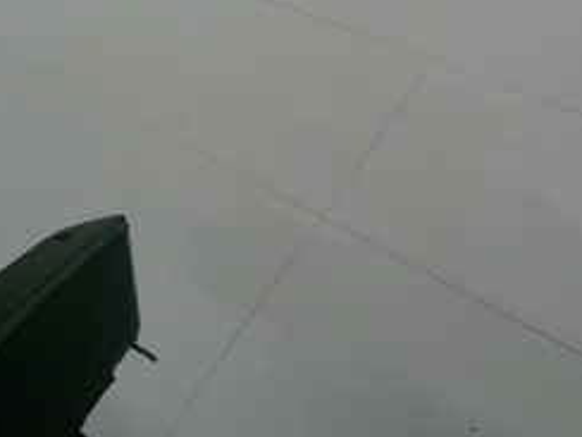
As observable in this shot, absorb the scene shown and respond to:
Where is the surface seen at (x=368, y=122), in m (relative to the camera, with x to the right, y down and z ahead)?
(0.034, -0.041, 0.222)

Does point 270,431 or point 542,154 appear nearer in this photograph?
point 270,431

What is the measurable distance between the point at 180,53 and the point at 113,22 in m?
0.050

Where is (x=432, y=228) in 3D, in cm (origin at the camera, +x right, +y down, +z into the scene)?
(5.4, 0.4, 19.4)

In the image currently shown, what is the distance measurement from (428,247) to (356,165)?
0.046 metres

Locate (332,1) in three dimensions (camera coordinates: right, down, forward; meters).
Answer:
(0.022, -0.111, 0.261)

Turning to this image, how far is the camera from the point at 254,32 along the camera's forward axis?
0.261m

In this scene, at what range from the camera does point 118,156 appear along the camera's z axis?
0.241 m

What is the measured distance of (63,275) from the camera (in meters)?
0.075

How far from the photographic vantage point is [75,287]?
3.04 inches

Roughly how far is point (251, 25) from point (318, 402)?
7.29 inches

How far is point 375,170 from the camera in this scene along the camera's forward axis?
0.211 meters

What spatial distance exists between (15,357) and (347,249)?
14.4cm

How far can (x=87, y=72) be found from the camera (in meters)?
0.271

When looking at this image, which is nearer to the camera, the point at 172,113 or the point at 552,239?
the point at 552,239

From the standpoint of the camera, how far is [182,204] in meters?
0.222

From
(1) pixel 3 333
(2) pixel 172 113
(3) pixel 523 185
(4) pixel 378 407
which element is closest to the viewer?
(1) pixel 3 333

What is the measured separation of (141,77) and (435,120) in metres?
0.145

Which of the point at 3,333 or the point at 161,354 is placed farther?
the point at 161,354

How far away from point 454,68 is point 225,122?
106 millimetres

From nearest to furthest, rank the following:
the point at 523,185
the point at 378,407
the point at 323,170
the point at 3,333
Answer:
the point at 3,333 < the point at 378,407 < the point at 523,185 < the point at 323,170

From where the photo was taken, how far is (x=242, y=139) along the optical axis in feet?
0.761

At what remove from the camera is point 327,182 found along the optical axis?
213mm
